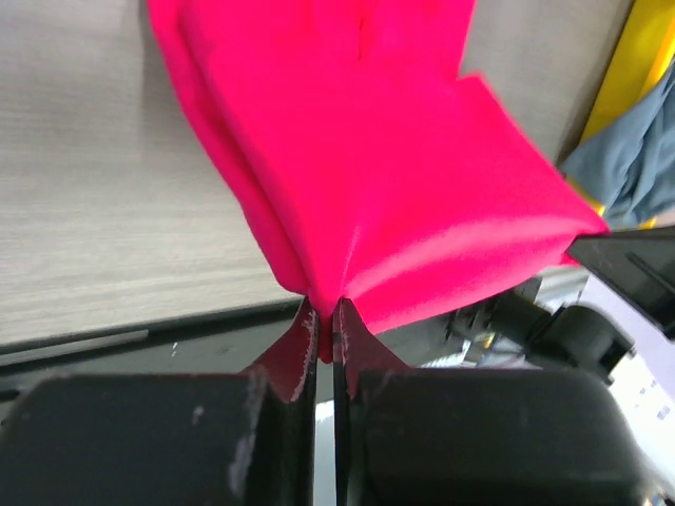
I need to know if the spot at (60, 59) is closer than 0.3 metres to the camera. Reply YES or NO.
YES

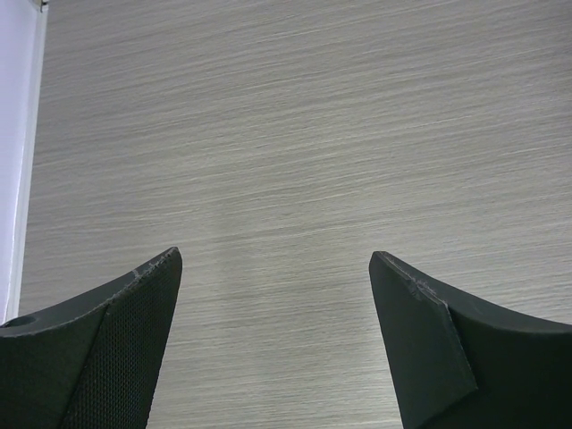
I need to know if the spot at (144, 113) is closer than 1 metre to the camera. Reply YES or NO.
YES

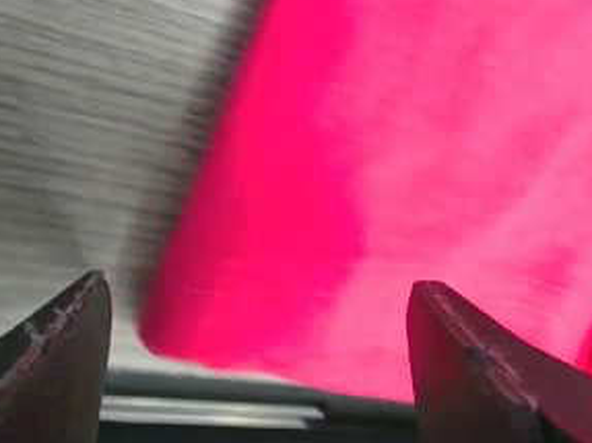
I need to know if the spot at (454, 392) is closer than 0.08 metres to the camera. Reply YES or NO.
NO

